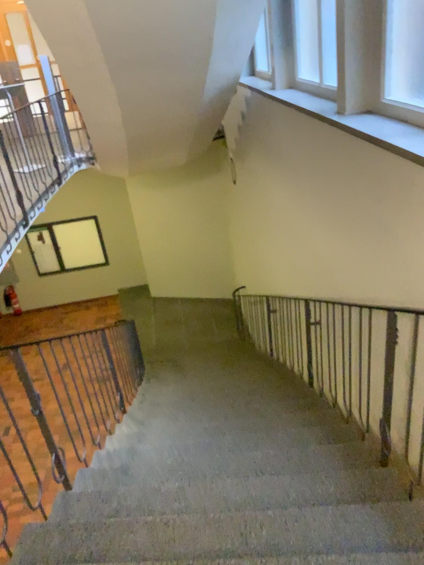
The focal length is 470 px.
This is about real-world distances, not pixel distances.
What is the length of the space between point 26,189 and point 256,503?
148 inches

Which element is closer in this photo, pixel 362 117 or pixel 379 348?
pixel 379 348

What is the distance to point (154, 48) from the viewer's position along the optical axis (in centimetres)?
331

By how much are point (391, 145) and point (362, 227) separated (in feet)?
1.97

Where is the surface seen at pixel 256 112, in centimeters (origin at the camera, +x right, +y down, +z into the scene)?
(42, -154, 443)

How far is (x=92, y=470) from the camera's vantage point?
102 inches

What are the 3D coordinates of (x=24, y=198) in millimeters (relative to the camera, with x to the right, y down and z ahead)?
(-1822, -759, 4613)

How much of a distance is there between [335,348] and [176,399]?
1603 millimetres

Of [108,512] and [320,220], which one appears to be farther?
[320,220]

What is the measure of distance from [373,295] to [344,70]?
1350 millimetres

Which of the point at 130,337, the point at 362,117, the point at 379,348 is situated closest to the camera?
the point at 379,348

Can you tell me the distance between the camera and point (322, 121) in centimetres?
299

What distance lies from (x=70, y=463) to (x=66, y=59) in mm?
2769

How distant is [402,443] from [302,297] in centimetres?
197

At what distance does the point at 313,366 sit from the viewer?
3943mm

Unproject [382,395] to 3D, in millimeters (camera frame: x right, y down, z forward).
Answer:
(926, 643, 2559)

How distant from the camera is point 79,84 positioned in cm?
383

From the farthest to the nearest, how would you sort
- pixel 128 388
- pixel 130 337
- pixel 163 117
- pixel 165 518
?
1. pixel 130 337
2. pixel 163 117
3. pixel 128 388
4. pixel 165 518

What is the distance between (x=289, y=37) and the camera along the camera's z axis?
13.9ft

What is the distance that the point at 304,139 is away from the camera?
11.1 feet

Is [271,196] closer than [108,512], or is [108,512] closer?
[108,512]

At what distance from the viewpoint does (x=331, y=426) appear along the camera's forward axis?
307 cm

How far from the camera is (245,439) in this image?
9.58ft
